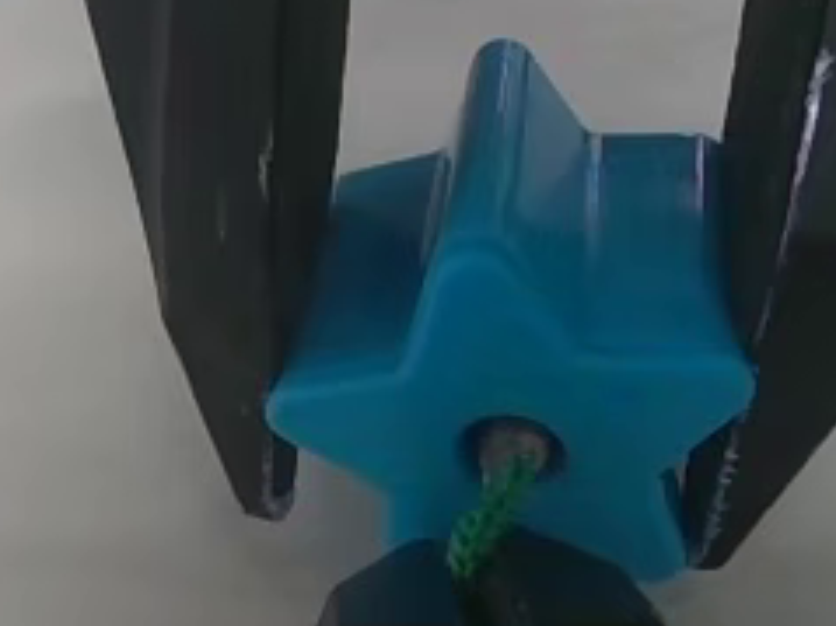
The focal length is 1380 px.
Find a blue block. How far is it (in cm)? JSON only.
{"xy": [522, 271], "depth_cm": 8.1}
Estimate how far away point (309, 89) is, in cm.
8.7
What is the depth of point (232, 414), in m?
0.097
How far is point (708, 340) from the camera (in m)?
0.083
